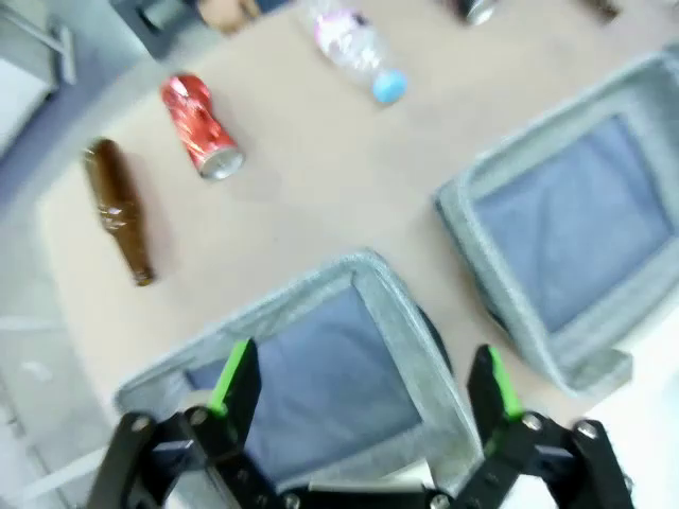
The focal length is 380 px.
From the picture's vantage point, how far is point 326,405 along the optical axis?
1.240ft

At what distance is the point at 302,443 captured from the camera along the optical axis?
380mm

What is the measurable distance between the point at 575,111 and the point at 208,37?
1.520 meters

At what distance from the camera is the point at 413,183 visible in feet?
1.238

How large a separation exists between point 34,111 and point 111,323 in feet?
6.621

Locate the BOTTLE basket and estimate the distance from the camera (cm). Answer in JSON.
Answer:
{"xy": [318, 282], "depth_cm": 31.1}

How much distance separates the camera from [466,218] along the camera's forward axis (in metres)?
0.262

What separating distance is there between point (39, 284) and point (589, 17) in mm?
2107

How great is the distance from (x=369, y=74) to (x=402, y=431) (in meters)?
0.360

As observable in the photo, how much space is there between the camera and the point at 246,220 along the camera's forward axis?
406 mm

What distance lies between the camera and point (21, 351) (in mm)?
1450

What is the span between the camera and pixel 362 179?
0.386 m

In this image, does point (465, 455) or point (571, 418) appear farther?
point (571, 418)

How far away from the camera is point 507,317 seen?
0.290m

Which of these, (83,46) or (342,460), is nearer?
(342,460)

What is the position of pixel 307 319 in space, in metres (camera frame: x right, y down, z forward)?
(-0.032, 0.060, 0.384)

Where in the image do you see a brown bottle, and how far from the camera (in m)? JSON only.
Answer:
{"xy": [117, 207], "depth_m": 0.389}

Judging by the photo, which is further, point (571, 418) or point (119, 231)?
point (119, 231)

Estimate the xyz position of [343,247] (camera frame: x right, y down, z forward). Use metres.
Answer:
(0.004, -0.013, 0.388)
